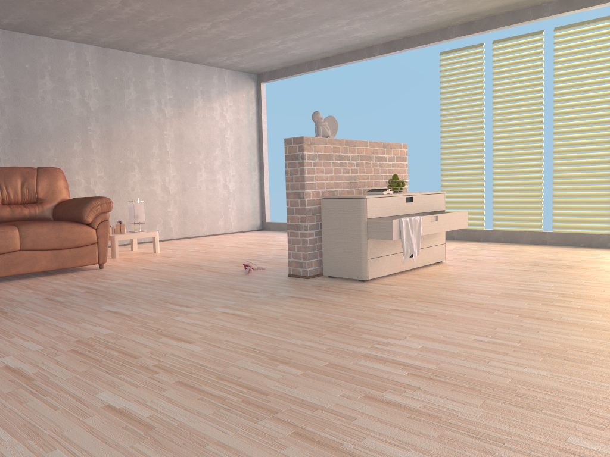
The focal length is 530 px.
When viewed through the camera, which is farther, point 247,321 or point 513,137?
point 513,137

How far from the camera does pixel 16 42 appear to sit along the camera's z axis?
5786 millimetres

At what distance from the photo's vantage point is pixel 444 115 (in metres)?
6.24

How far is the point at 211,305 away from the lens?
10.3 ft

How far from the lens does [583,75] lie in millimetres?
5212

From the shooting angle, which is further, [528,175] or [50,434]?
[528,175]

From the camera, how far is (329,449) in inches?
54.7

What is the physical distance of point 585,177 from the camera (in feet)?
17.2

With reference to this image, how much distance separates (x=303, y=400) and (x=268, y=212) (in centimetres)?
686

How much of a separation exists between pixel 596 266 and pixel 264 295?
2.64 metres

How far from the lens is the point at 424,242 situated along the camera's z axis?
4281 mm

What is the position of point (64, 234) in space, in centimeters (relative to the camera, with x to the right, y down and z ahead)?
(-204, 5, 448)

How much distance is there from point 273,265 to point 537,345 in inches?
110

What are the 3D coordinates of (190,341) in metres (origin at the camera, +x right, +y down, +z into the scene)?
(-0.52, 0.52, 2.42)

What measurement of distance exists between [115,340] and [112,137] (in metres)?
4.73

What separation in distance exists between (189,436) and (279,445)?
27 centimetres

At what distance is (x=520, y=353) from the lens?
6.91ft

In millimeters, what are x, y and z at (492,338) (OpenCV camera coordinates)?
(825, 484, 2325)

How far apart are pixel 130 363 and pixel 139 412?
52cm

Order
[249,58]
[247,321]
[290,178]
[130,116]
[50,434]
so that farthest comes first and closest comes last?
[249,58]
[130,116]
[290,178]
[247,321]
[50,434]

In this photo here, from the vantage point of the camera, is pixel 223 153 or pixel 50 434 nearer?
pixel 50 434

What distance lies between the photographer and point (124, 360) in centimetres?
217

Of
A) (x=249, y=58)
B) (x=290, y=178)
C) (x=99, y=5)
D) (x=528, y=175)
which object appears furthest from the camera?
(x=249, y=58)
